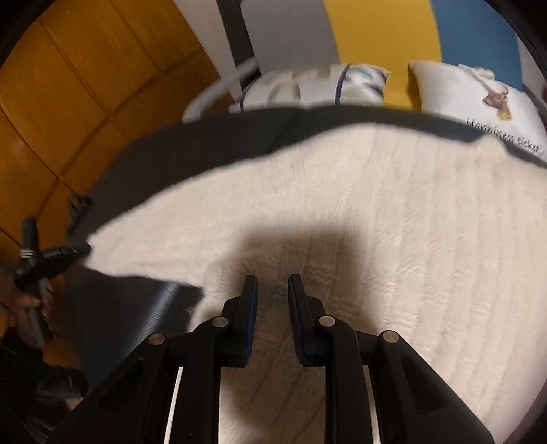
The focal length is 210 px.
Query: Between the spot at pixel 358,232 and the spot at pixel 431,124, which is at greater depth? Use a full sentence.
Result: In this photo, of the spot at pixel 358,232 and the spot at pixel 431,124, the more distant one is the spot at pixel 431,124.
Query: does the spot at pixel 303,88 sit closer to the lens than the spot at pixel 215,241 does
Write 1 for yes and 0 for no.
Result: 0
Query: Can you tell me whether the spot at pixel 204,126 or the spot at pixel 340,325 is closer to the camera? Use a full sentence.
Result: Of the spot at pixel 204,126 and the spot at pixel 340,325, the lower depth value goes to the spot at pixel 340,325.
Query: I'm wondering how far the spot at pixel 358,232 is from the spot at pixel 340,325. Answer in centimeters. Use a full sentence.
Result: The direct distance between the spot at pixel 340,325 and the spot at pixel 358,232 works out to 7.2 centimetres.
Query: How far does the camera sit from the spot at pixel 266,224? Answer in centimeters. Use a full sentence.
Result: Measured from the camera, the spot at pixel 266,224 is 16.1 centimetres away.
